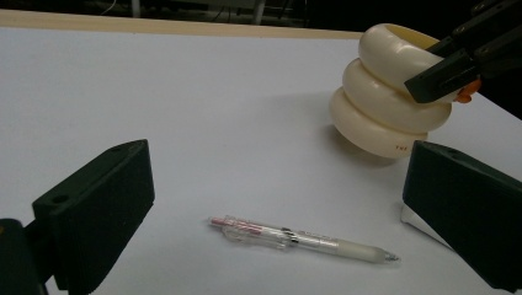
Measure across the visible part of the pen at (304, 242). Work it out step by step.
Actual span ≈ 14.4 cm
Edges: (210, 224), (395, 261)
Span in pixels = √((395 - 210)² + (261 - 224)²) = 189 px
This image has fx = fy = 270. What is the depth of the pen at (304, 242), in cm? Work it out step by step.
Distance from the camera = focal length × actual span / span in pixels = 270 × 14.4 / 189 = 20.6 cm
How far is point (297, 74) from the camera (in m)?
0.40
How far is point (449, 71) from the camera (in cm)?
18.4
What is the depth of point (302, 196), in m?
0.23
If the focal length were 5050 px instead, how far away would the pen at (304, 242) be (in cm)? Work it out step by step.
Distance from the camera = focal length × actual span / span in pixels = 5050 × 14.4 / 189 = 384.8 cm
